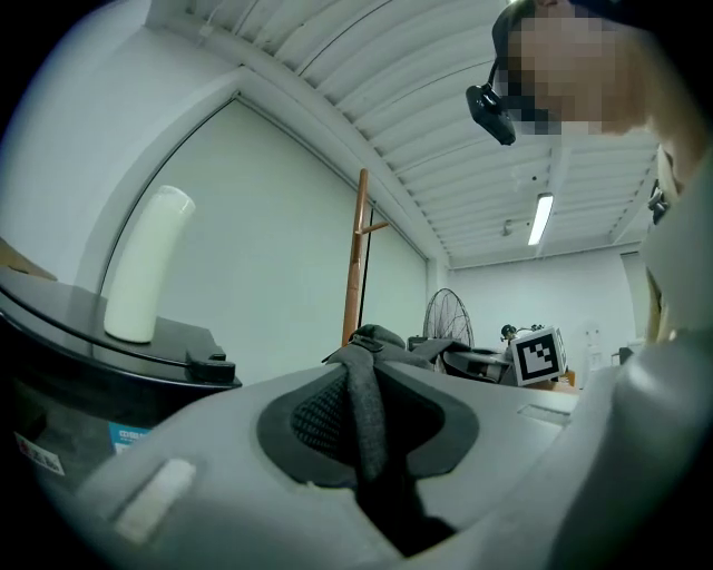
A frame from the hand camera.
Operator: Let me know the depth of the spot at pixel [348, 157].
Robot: About 54.6 in.
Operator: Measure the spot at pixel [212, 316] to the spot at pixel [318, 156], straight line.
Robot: Straight line: 59.8 in.
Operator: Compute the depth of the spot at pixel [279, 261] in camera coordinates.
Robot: About 39.8 in from the camera.
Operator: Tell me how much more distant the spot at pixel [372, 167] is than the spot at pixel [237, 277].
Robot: Around 29.1 in, I think.
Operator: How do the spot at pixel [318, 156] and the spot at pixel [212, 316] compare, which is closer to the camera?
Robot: the spot at pixel [212, 316]
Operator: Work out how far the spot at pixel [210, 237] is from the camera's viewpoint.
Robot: It's 28.0 in away.
